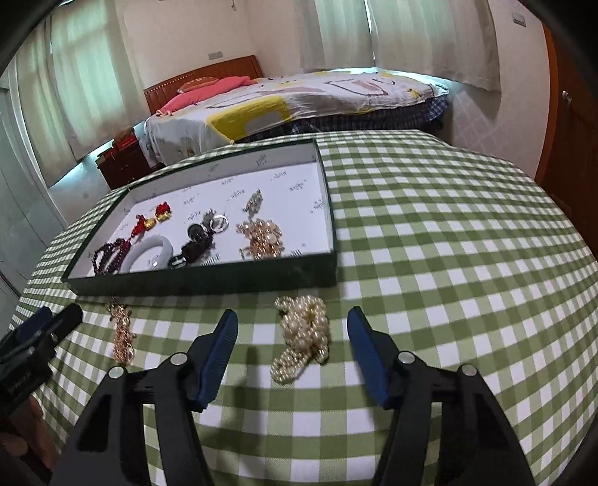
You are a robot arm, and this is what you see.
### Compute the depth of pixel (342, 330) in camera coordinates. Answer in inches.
5.3in

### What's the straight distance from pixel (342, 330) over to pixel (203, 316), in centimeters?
10.1cm

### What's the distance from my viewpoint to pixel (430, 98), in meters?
0.860m

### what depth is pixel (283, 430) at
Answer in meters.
0.098m

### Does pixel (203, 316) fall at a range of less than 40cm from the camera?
yes

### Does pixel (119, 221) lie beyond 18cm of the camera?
yes

